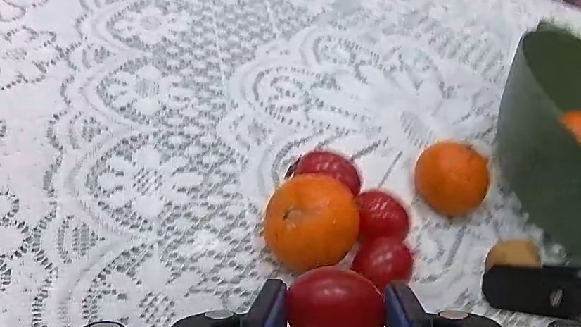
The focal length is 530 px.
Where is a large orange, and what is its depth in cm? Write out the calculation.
Location: (313, 211)
Endpoints: (263, 232), (357, 210)
Size in pixels = √((357 − 263)² + (232 − 210)²) = 97 px
Real size ≈ 4.3 cm
Distance from the camera = focal length × real size / size in pixels = 530 × 4.3 / 97 = 23.5 cm
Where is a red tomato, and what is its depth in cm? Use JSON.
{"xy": [337, 313], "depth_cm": 13.9}
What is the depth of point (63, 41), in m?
0.306
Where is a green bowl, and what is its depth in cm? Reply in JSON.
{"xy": [567, 192], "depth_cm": 27.6}
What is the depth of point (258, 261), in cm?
24.3
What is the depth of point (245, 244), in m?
0.247
